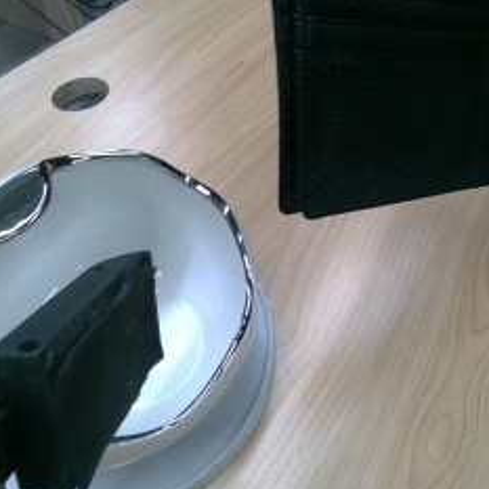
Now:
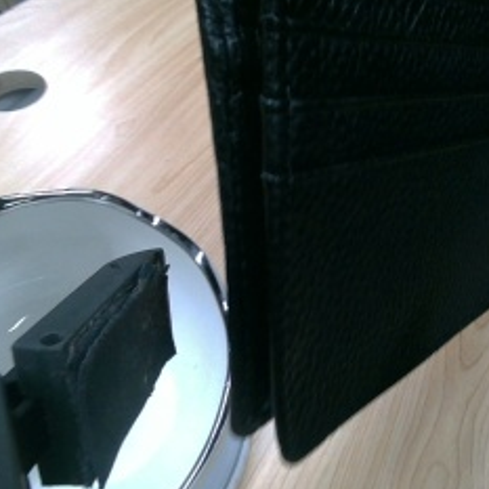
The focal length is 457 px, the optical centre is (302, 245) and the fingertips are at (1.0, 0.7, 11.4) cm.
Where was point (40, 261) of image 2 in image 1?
[99, 216]
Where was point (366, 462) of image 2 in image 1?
[376, 409]
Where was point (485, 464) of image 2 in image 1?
out of view
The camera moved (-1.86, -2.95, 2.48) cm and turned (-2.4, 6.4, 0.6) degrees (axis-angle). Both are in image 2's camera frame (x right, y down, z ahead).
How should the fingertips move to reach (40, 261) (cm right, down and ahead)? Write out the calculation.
In image 1: (99, 216)
Lens distortion: small
Corrected for the turn = (99, 216) rotated by (2.4, -6.4, -0.6) degrees = (33, 197)
Parallax in y = 197 - 261 = -64 px
Pixels from centre = 197 - 245 = -48 px
Depth = (focal length · move down - pixels from centre · move ahead) / parallax = (457 · (-2.95) - (-48) · 2.48) / (-64) = (-1348.15 - (-119.04)) / (-64) = -1229.11 / (-64) = 19.2 cm
Right of the camera = (x - centre x) · depth / focal length = (40 - 302) · 19.2 / 457 = -11.0 cm
Down from the camera = (y - centre y) · depth / focal length = (261 - 245) · 19.2 / 457 = 0.7 cm
Offset = (right, down, depth) - fingertips = (-11.0, 0.7, 19.2) - (1.0, 0.7, 11.4) = (-12.0, 0.0, 7.8) cm
Between the fingers? no
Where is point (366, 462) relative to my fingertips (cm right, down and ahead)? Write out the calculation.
In image 1: (376, 409)
Lens distortion: small
Corrected for the turn = (376, 409) rotated by (2.4, -6.4, -0.6) degrees = (325, 385)
Parallax in y = 385 - 462 = -77 px
Pixels from centre = 385 - 245 = 140 px
Depth = (focal length · move down - pixels from centre · move ahead) / parallax = (457 · (-2.95) - 140 · 2.48) / (-77) = (-1348.15 - 347.2) / (-77) = -1695.35 / (-77) = 22.0 cm
Right of the camera = (x - centre x) · depth / focal length = (366 - 302) · 22.0 / 457 = 3.1 cm
Down from the camera = (y - centre y) · depth / focal length = (462 - 245) · 22.0 / 457 = 10.4 cm
Offset = (right, down, depth) - fingertips = (3.1, 10.4, 22.0) - (1.0, 0.7, 11.4) = (2.1, 9.7, 10.6) cm
Between the fingers? no
